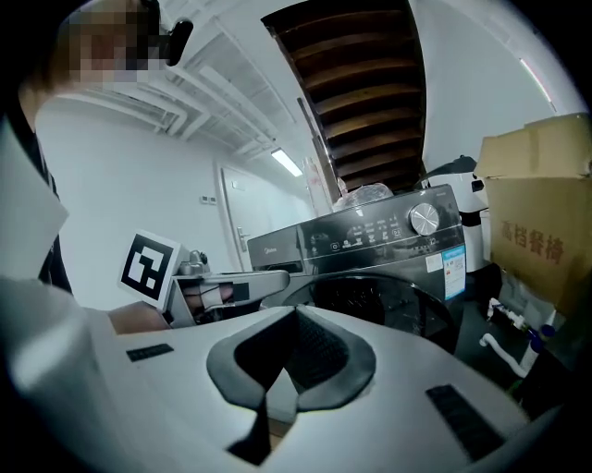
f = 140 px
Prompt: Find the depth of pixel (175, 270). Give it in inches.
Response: approximately 4.0 inches

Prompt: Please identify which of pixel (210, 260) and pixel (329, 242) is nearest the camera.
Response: pixel (329, 242)

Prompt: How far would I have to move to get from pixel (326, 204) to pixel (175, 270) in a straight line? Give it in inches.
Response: approximately 14.5 inches

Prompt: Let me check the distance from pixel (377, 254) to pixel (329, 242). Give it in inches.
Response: approximately 4.2 inches

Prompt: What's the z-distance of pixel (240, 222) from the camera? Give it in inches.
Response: approximately 71.1 inches

